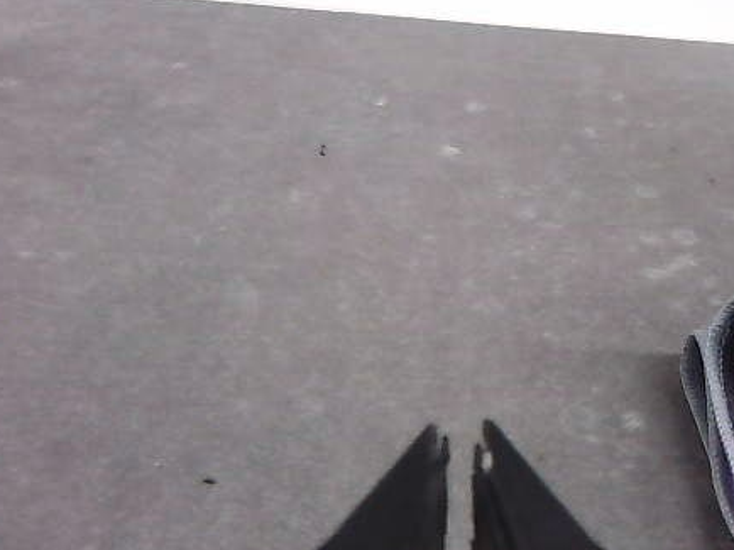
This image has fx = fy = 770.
<question>What's the range from the camera to the spot at (104, 14)? Answer in centimeters.</question>
<answer>66.4</answer>
<question>how far away is the spot at (136, 474) from the camera in this shot
Answer in centimeters.</question>
<answer>26.6</answer>
<question>Compute the depth of the spot at (523, 486) in camera coordinates. Answer in centimeters.</question>
<answer>10.1</answer>
<question>closer to camera: the spot at (185, 533) or the spot at (90, 288)?</question>
<answer>spot at (185, 533)</answer>
<question>What depth would a depth sensor at the camera report for the spot at (97, 393)? Answer in centimeters.</question>
<answer>29.6</answer>
<question>what is distance between the spot at (97, 393) and the spot at (185, 533)
Answer in centimeters.</question>
<answer>7.5</answer>
<question>Find the depth of the spot at (467, 298). Answer in centimeters.</question>
<answer>34.9</answer>
